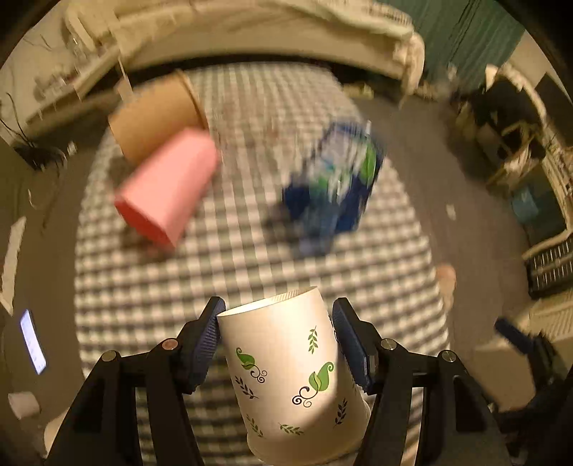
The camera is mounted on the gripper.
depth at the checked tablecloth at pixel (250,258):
0.190 m
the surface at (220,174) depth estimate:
0.216 m
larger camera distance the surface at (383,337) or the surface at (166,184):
the surface at (383,337)
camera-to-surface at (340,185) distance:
0.146 m
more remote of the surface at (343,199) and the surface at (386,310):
the surface at (386,310)
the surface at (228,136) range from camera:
0.236 m
